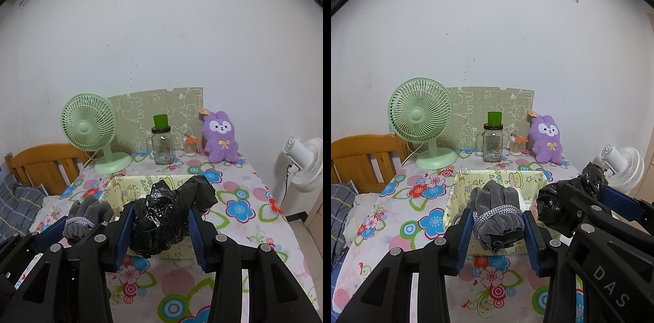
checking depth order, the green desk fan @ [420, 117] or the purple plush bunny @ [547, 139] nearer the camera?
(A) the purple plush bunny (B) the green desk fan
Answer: (B)
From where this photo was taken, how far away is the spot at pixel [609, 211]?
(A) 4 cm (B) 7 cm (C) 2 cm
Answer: (B)
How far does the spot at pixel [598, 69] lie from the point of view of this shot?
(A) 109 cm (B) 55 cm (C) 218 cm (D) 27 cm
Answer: (B)
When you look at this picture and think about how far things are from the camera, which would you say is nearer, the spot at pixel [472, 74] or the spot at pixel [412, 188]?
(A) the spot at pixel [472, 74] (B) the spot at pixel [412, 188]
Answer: (B)
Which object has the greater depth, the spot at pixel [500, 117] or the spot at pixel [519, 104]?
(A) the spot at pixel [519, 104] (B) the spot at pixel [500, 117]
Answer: (A)
